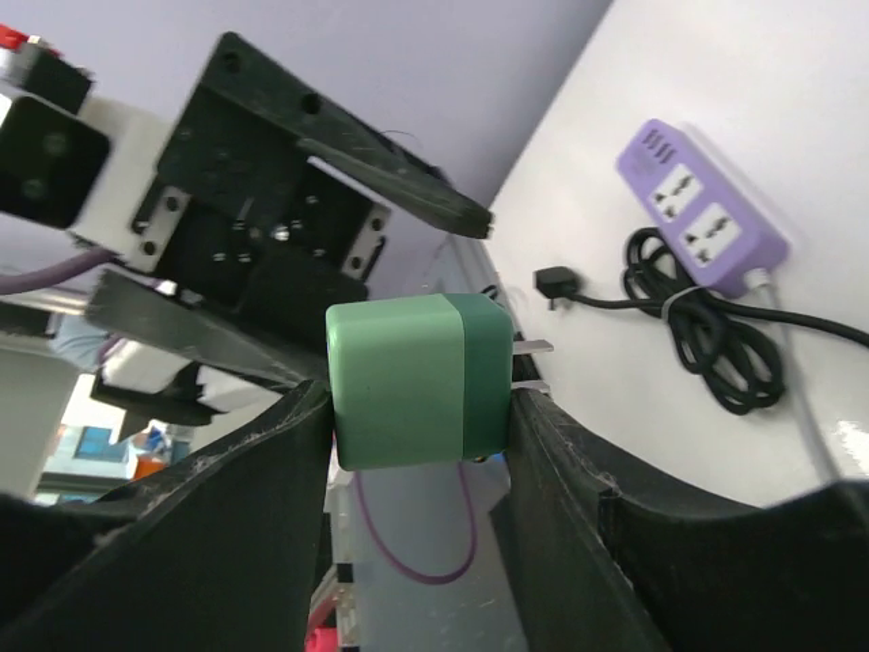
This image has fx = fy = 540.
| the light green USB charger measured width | 1.7 inches |
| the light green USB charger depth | 5.0 inches |
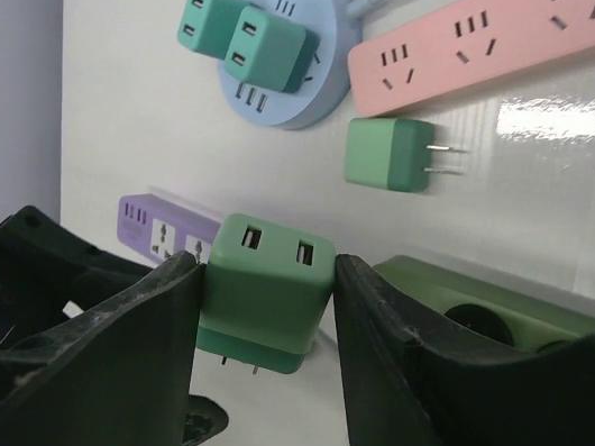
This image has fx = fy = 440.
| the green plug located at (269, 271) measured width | 1.5 inches |
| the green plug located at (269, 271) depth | 5.0 inches |
